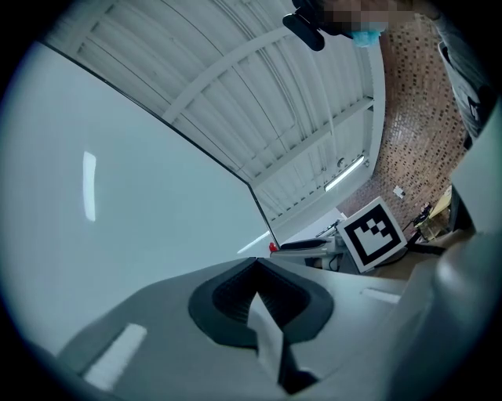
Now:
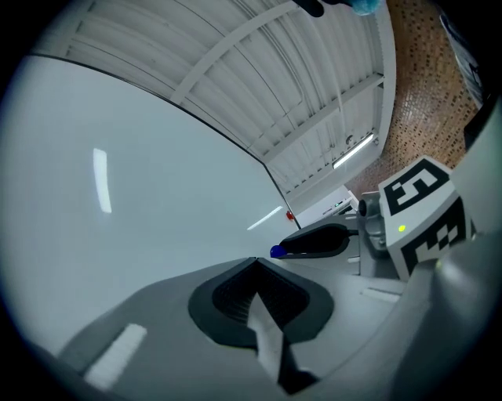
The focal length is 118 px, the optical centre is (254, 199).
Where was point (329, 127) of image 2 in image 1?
[321, 150]
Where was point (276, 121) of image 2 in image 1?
[269, 143]
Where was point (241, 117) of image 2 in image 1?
[235, 138]
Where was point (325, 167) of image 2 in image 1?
[317, 190]
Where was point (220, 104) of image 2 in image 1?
[214, 123]
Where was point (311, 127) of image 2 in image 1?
[302, 150]
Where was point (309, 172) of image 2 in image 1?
[301, 195]
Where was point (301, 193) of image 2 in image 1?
[293, 216]
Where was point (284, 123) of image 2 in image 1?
[276, 146]
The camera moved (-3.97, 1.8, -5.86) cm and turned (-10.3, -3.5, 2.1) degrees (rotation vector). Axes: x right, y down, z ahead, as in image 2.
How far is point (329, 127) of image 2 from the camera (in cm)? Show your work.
Same point in image 1: (321, 150)
Lens distortion: too large to triangulate
Depth ≈ 174.2 cm
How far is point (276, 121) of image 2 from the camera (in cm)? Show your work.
Same point in image 1: (269, 143)
Lens distortion: too large to triangulate
Depth ≈ 148.2 cm
